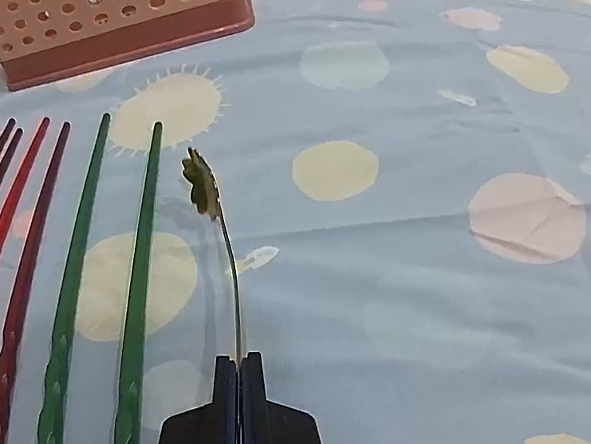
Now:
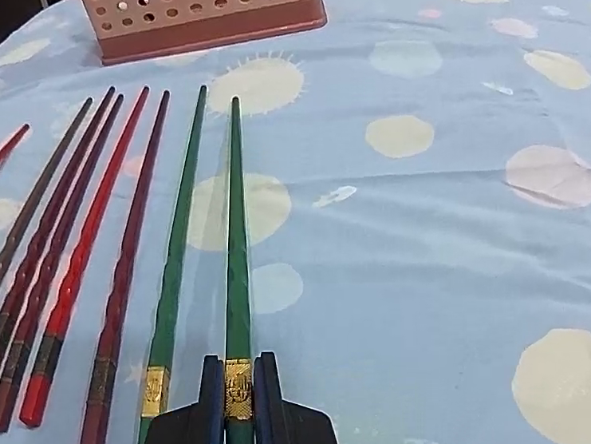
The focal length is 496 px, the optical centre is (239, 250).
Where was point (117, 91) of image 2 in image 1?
[16, 124]
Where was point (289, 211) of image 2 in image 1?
[194, 285]
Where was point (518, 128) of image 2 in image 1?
[484, 152]
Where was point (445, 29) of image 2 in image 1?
[392, 26]
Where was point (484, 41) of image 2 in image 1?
[439, 37]
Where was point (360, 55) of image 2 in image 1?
[289, 64]
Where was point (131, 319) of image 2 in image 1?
[13, 436]
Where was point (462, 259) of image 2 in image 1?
[415, 348]
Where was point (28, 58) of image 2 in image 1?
out of view
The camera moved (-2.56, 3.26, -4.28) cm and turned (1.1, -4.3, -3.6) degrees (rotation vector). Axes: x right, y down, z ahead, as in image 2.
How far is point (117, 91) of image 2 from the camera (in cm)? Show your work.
Match in image 1: (16, 124)
Lens distortion: too large to triangulate
Depth ≈ 33.9 cm
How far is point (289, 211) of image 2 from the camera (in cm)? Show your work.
Match in image 1: (194, 285)
Lens distortion: small
With the camera's turn undone = (194, 285) rotated by (-1.1, 4.3, 3.6) degrees = (229, 293)
Shift in y = 293 - 211 = 82 px
Pixels from centre = 293 - 250 = 43 px
Depth = (focal length * move down - pixels from centre * move ahead) / shift = (496 * 3.26 - 43 * (-4.28)) / 82 = (1616.96 - (-184.04)) / 82 = 1801 / 82 = 22.0 cm
